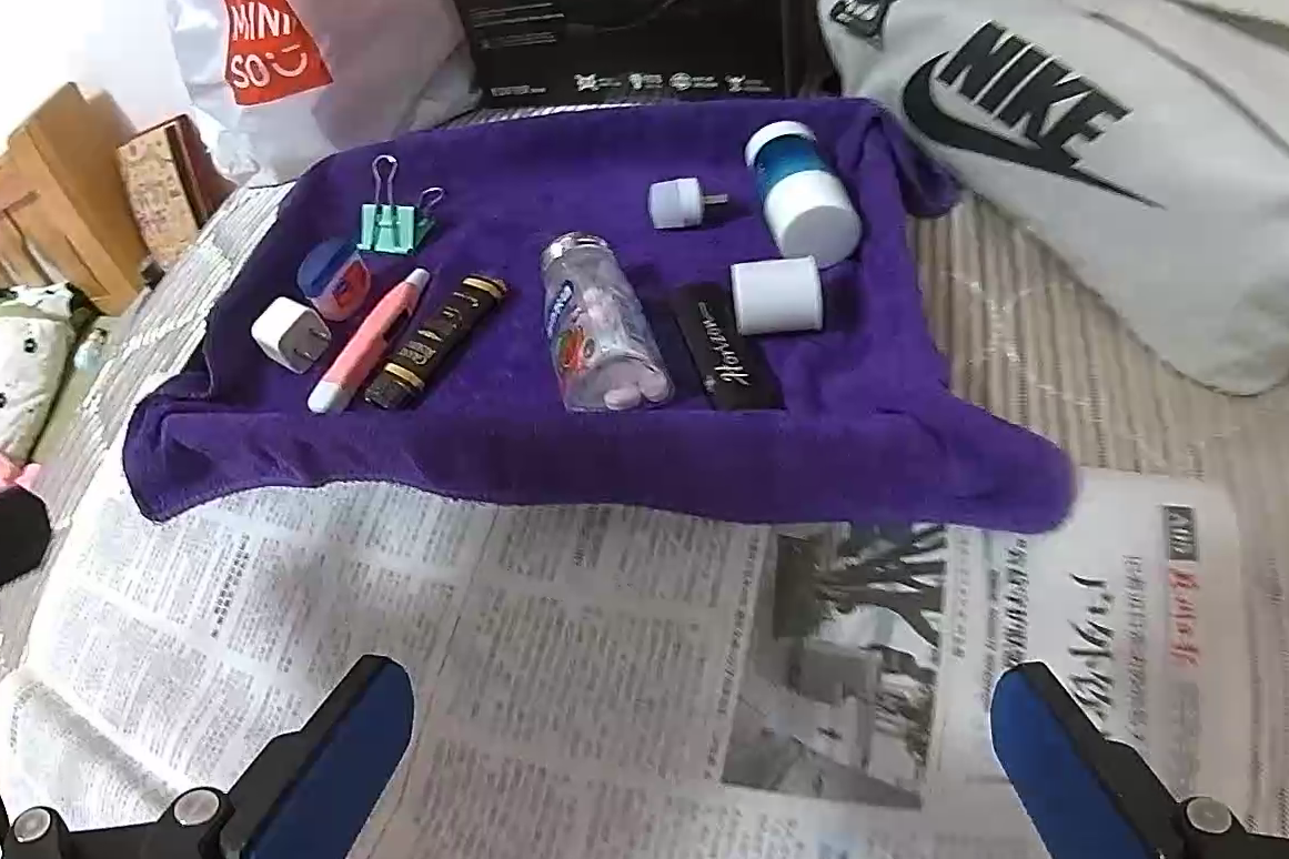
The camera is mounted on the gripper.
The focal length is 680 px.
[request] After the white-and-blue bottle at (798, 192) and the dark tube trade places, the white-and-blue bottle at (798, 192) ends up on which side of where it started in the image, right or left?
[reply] Left
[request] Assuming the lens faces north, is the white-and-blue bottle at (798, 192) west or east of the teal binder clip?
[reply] East
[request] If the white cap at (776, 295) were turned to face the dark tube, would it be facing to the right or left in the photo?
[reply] Left
